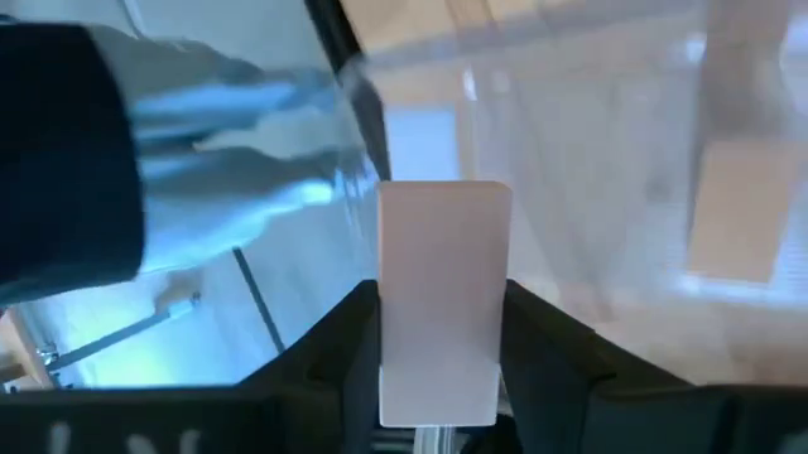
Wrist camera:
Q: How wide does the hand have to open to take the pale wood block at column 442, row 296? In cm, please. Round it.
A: 3 cm wide.
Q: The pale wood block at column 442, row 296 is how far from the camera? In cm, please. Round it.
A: It's 9 cm away.
